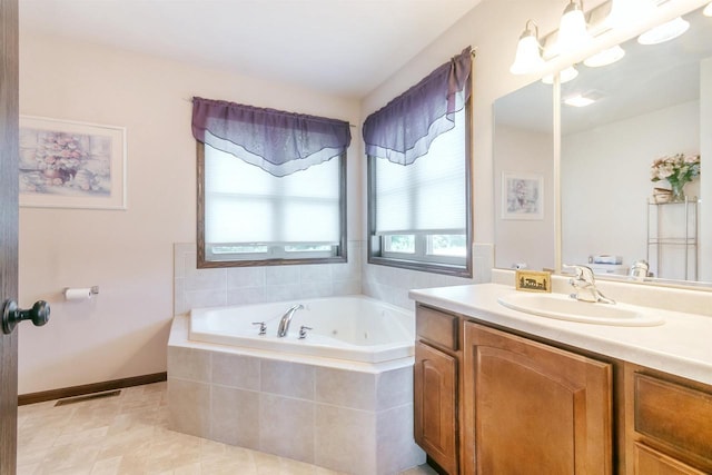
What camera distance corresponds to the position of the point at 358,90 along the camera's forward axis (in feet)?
9.64

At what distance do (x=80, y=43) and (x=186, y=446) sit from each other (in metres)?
2.69

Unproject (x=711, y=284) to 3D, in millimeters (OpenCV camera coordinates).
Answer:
(1126, 148, 1021)

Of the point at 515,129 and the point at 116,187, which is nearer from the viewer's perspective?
the point at 515,129

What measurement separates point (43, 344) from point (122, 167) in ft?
4.23

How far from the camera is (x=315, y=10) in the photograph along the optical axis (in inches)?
74.5

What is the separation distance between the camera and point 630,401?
2.50 ft

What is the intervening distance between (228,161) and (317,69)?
1.04 metres

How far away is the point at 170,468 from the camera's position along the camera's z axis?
1520 mm

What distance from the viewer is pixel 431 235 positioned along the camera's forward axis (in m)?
2.40

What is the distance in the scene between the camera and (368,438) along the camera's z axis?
4.83ft

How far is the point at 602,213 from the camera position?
1.32 metres

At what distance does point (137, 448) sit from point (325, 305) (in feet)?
4.99

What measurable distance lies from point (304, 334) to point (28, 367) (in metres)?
1.84

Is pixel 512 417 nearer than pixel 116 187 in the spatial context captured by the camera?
Yes

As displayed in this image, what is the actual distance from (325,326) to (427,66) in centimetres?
216

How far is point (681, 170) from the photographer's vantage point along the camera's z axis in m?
1.10

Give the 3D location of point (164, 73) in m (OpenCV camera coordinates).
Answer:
(-1.46, -1.24, 2.45)

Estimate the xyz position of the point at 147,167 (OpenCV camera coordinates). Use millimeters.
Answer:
(-1553, -522, 2400)

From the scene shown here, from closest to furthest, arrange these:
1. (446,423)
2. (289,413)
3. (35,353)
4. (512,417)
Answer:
1. (512,417)
2. (446,423)
3. (289,413)
4. (35,353)

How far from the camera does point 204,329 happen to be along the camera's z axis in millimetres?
1971

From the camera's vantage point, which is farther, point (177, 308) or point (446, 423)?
point (177, 308)

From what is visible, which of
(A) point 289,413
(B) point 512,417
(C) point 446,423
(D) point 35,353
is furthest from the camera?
(D) point 35,353
